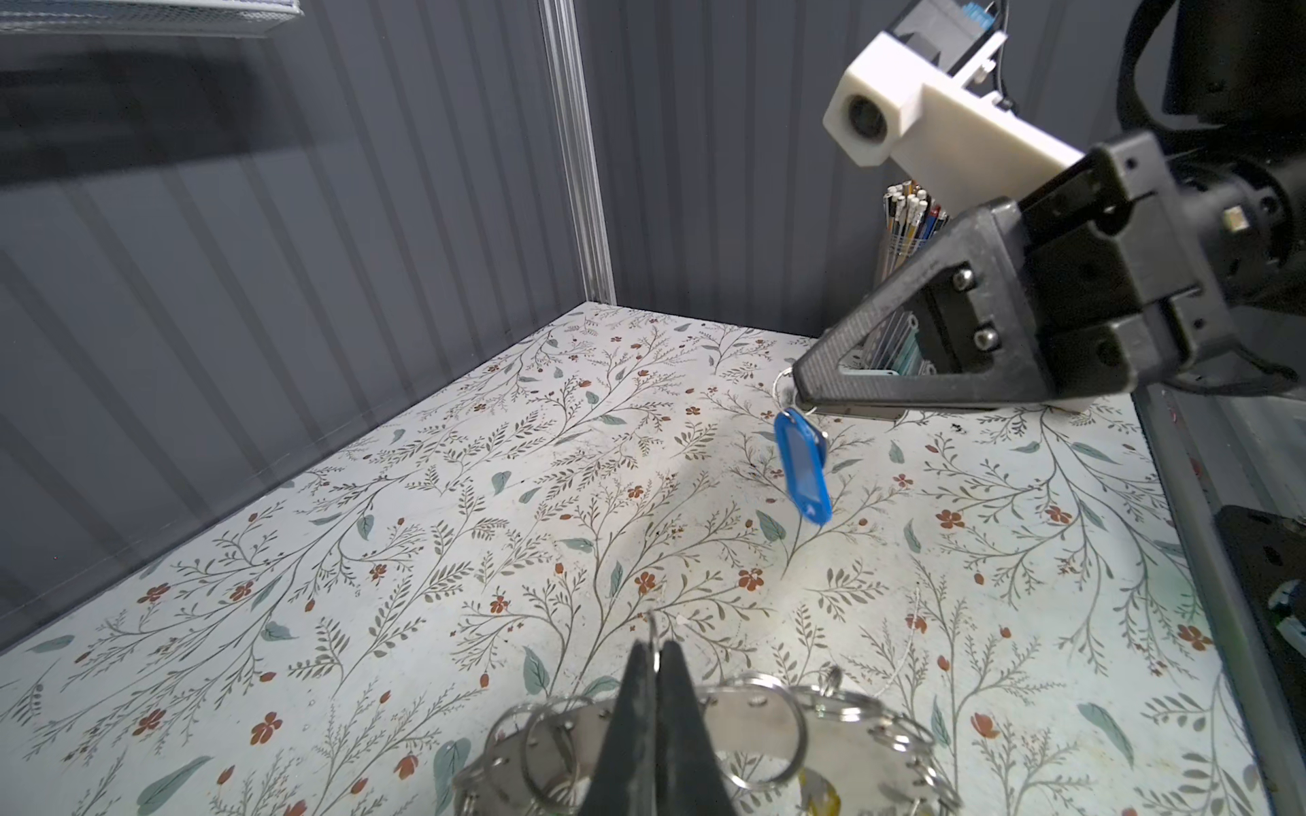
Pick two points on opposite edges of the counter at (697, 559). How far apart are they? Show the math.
Physical size ~ 79.0 cm
Opposite edges: (159, 559), (1183, 559)
Apparent size = 1183 - 159 = 1024 px
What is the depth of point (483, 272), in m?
0.648
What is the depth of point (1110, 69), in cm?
39.7
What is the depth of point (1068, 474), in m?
0.375
